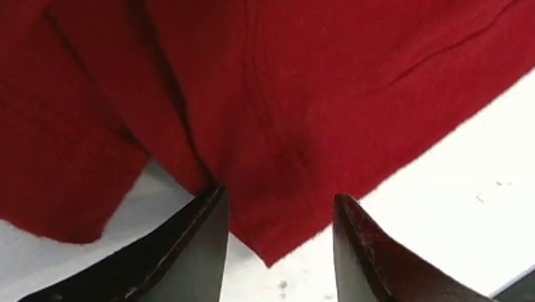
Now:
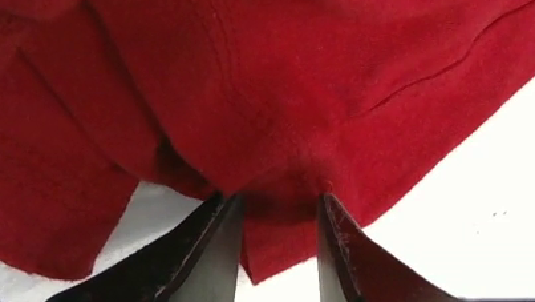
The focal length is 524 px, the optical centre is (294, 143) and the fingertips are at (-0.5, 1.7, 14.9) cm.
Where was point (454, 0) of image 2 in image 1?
out of view
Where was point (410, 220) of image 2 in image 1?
[409, 192]
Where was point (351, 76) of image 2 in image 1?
[377, 46]
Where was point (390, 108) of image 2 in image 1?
[410, 81]
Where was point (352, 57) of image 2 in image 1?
[382, 25]
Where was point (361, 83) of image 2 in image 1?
[387, 54]
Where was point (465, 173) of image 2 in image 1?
[473, 145]
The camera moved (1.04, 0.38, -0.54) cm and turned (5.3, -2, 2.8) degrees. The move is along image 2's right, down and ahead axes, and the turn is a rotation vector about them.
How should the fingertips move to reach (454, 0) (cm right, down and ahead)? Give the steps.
Same point in image 1: out of view, so can't triangulate
Estimated depth: about 13.9 cm
Right of the camera = (x - centre x) * depth / focal length = (454 - 294) * 13.9 / 524 = 4.2 cm
Down from the camera = (y - centre y) * depth / focal length = (0 - 143) * 13.9 / 524 = -3.8 cm
From the fingertips = (right, down, depth) - fingertips = (4.2, -3.8, 13.9) - (-0.5, 1.7, 14.9) = (4.7, -5.5, -1.0) cm
Between the fingers? no
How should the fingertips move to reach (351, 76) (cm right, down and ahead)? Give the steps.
Same point in image 1: (377, 46)
Lens distortion: small
Corrected for the turn = (377, 46) rotated by (-5.3, 2, -2.8) degrees = (391, 91)
Disparity in x = 391 - 351 = 40 px
Pixels from centre = 391 - 294 = 97 px
Depth = (focal length * move right - pixels from centre * move ahead) / disparity = (524 * 1.04 - 97 * (-0.54)) / 40 = (544.96 - (-52.38)) / 40 = 597.34 / 40 = 14.9 cm
Right of the camera = (x - centre x) * depth / focal length = (351 - 294) * 14.9 / 524 = 1.6 cm
Down from the camera = (y - centre y) * depth / focal length = (76 - 143) * 14.9 / 524 = -1.9 cm
From the fingertips = (right, down, depth) - fingertips = (1.6, -1.9, 14.9) - (-0.5, 1.7, 14.9) = (2.1, -3.6, 0.0) cm
Between the fingers? no
